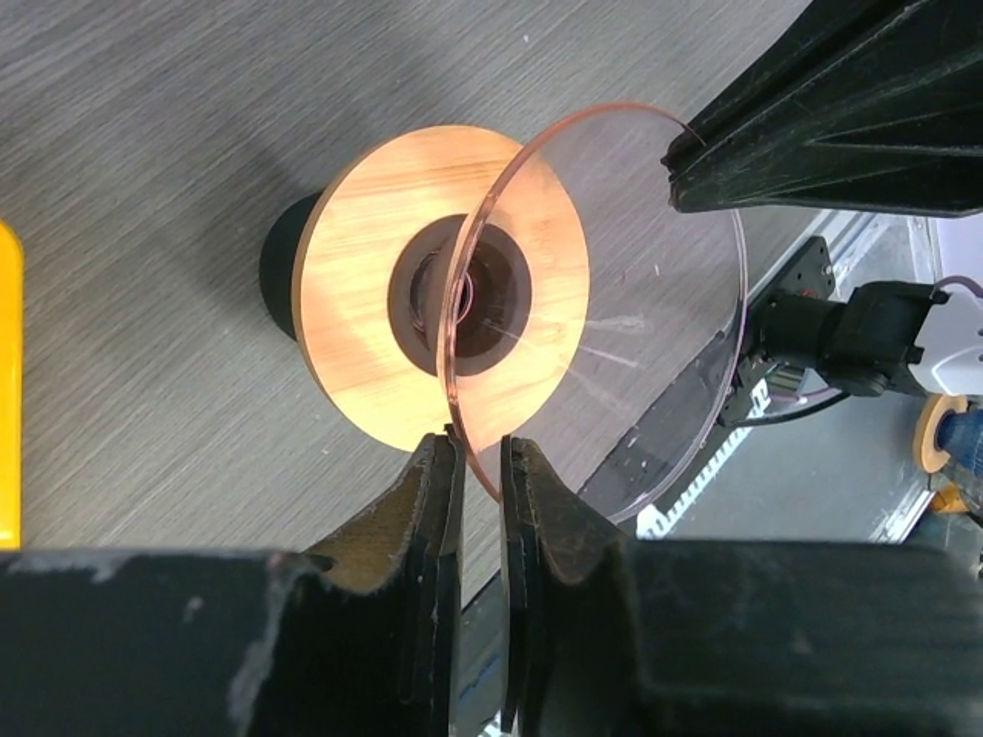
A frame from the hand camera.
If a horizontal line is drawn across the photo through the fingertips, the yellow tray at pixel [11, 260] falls above it.
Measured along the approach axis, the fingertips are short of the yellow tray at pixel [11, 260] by 85 mm.
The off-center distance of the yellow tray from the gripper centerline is 166 mm left.
